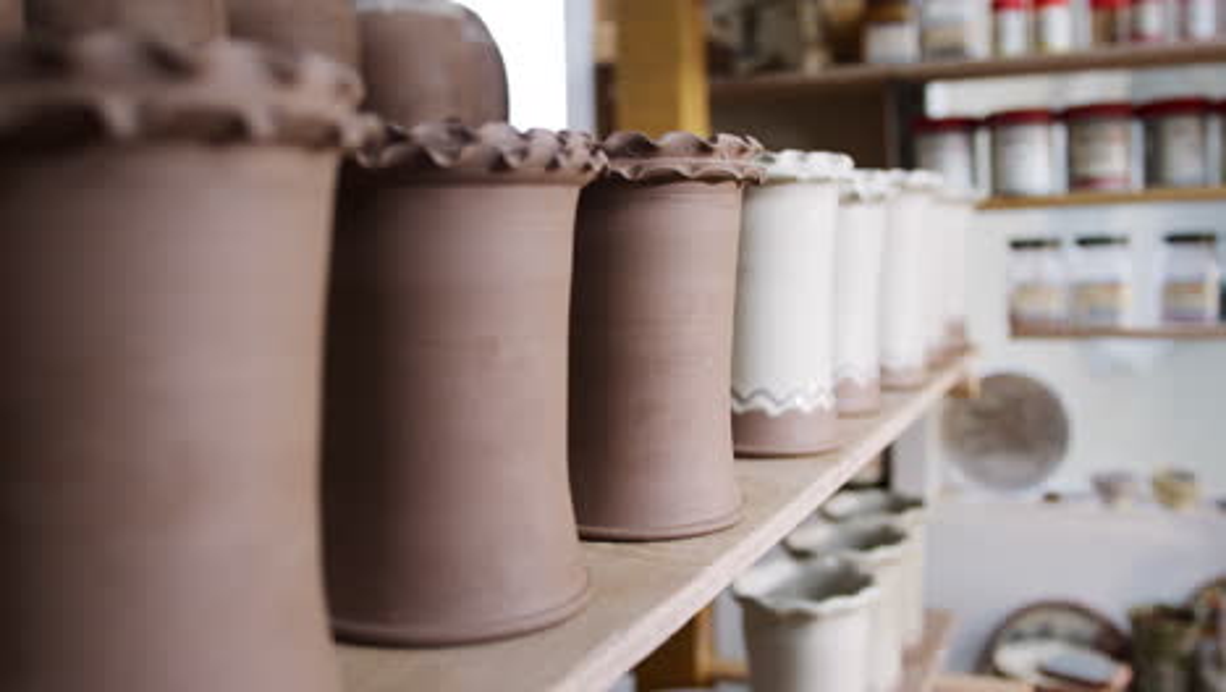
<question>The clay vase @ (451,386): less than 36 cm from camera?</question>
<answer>No</answer>
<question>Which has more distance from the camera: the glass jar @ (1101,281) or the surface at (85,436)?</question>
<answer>The glass jar @ (1101,281)</answer>
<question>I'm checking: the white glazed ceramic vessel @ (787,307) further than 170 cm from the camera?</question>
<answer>No</answer>
